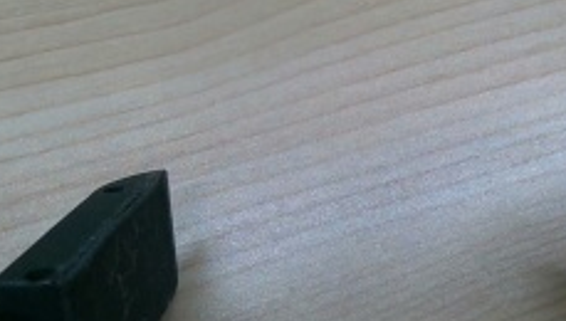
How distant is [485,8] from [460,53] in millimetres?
17

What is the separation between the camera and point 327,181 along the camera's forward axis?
113 mm

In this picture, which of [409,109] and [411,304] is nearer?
[411,304]

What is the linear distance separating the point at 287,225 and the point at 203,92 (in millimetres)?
39

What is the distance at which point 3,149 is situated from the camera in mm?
123

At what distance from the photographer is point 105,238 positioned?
0.220 ft

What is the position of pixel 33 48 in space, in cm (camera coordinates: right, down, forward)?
(-6.1, -2.7, 13.7)

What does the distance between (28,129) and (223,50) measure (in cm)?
4.8

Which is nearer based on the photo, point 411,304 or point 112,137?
point 411,304

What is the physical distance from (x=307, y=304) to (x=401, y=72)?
59 millimetres

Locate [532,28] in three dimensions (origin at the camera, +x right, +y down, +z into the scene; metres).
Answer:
(0.063, -0.033, 0.130)

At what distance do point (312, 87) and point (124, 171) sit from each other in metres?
0.046

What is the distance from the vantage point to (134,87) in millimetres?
129

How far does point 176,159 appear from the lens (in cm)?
11.8

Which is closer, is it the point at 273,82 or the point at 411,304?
the point at 411,304

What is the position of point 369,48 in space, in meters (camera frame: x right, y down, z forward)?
(0.021, -0.027, 0.130)

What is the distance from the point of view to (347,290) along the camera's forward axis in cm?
10.1

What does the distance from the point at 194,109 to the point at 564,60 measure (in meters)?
0.089

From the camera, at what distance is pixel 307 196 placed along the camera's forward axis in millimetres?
112

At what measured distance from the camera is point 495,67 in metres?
0.125

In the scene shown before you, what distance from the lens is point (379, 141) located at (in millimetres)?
117
